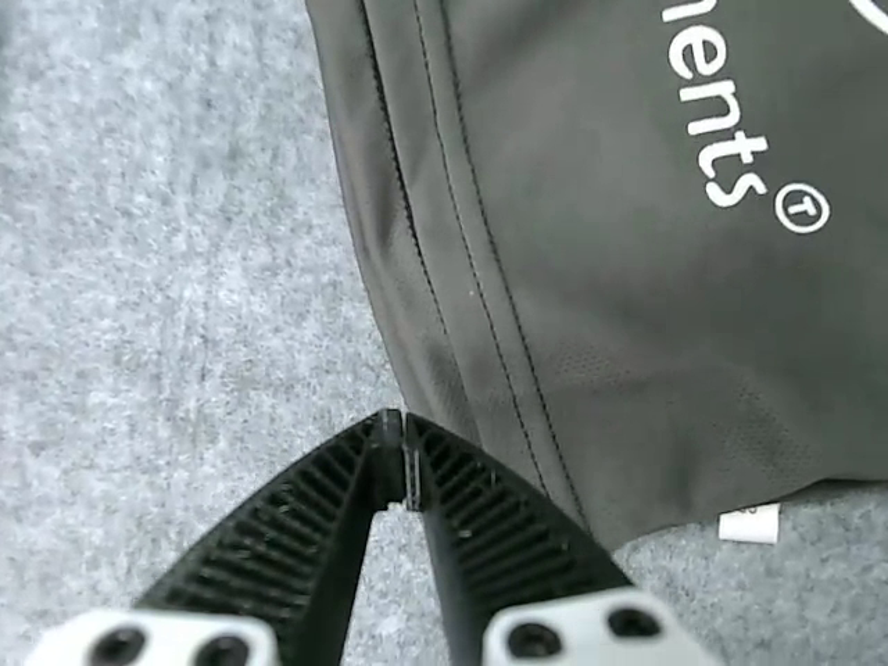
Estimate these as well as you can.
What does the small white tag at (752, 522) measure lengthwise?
14 millimetres

